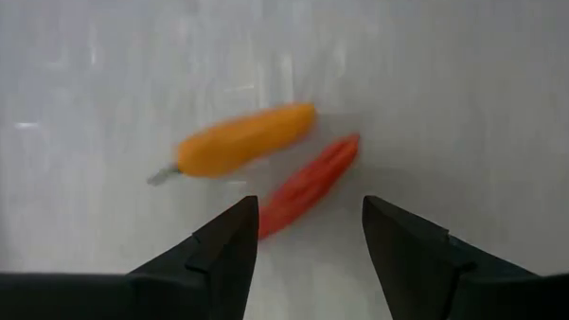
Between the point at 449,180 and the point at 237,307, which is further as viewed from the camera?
the point at 449,180

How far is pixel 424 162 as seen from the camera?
0.12 metres

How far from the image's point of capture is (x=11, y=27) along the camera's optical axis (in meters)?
0.14

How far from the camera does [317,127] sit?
0.12m

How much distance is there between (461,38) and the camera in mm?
113

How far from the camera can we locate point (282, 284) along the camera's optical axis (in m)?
0.13

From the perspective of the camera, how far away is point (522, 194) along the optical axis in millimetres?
114

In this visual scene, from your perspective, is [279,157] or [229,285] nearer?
[229,285]

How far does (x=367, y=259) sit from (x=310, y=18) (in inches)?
3.85

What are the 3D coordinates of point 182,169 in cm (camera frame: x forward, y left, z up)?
(12.0, 4.0, -0.4)

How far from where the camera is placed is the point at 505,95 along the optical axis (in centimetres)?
11.2

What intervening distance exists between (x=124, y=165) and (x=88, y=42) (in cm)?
5.5

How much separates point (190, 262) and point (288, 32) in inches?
3.72

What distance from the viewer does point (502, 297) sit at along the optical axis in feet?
0.16

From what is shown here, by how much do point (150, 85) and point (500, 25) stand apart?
0.14 meters

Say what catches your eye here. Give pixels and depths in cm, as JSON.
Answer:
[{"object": "red chili", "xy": [307, 185], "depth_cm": 11.6}, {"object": "orange chili", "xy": [241, 142], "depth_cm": 11.6}]

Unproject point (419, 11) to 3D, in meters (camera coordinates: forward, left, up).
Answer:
(0.114, -0.051, 0.056)

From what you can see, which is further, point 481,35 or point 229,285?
point 481,35
